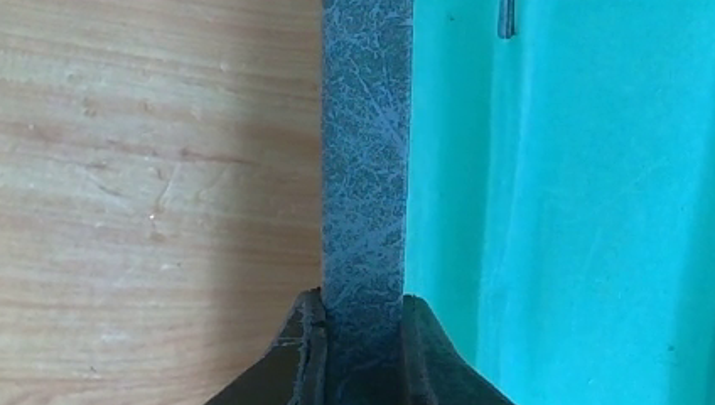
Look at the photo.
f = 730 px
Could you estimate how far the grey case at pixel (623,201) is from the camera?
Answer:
Approximately 17.3 cm.
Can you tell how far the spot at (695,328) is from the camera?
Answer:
Roughly 17.4 cm.
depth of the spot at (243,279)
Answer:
It's about 21.7 cm away.
